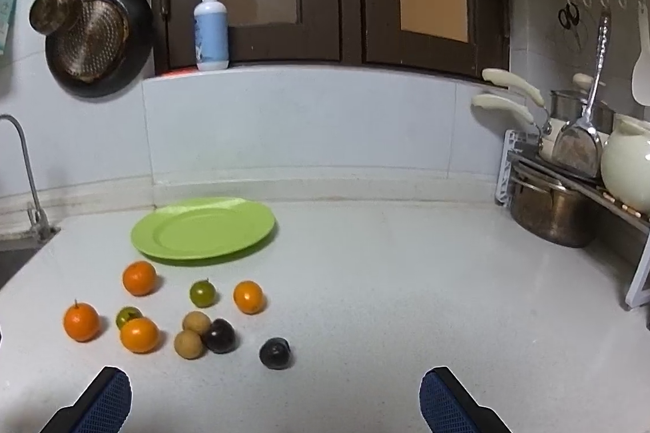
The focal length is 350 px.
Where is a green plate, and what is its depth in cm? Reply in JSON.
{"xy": [220, 225], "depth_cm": 54.3}
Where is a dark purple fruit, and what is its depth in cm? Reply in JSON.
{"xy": [275, 355], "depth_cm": 28.3}
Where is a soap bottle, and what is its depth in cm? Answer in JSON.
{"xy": [211, 29], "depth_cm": 50.1}
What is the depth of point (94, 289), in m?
0.403
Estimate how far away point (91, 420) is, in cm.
7.9
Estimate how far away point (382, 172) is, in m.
0.632
